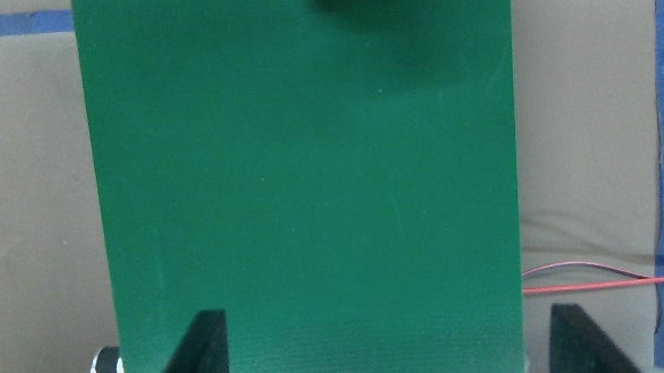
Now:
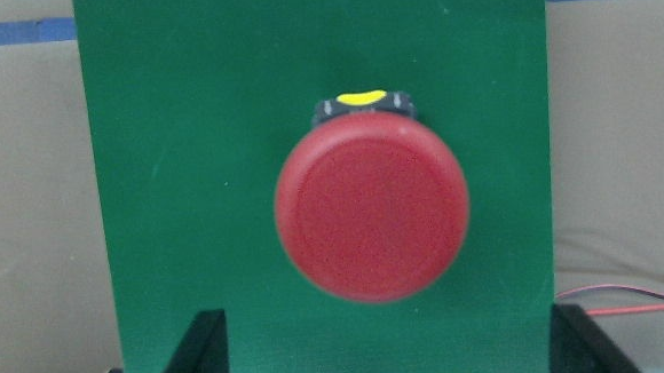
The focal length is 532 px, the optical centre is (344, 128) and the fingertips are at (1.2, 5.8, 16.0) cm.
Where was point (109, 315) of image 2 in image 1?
[104, 299]
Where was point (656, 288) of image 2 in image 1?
[620, 266]
